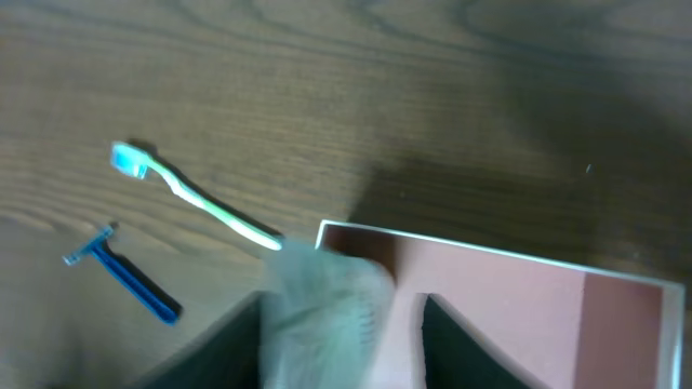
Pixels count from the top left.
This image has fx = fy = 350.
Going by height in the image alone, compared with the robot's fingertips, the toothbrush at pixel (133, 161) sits higher.
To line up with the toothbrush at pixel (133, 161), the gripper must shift left.
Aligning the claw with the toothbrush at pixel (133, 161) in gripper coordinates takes 19cm left and 4cm down.
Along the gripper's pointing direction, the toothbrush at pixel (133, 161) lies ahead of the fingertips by 23cm.
